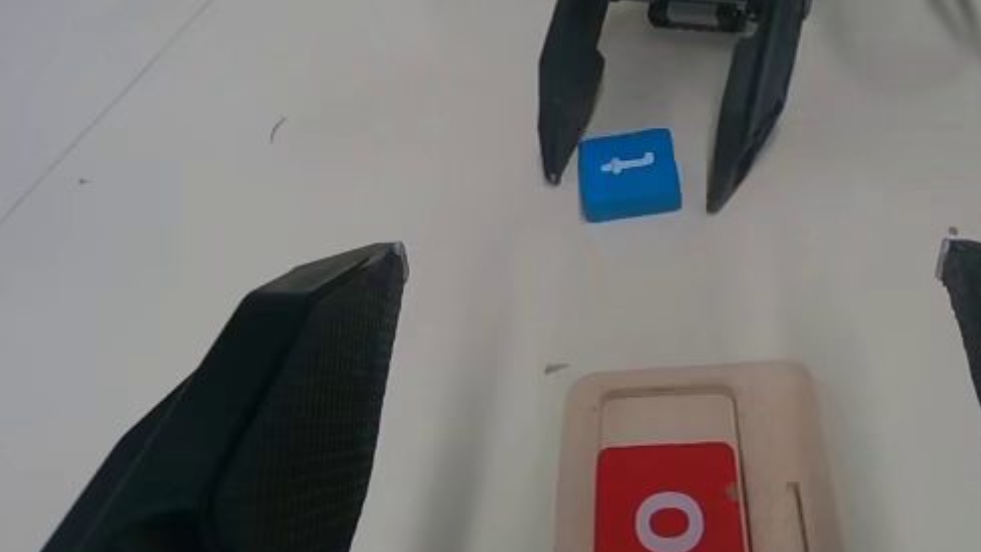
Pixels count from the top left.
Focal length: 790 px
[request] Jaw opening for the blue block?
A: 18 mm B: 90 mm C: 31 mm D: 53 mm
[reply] C
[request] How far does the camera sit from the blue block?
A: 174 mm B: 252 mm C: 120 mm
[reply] B
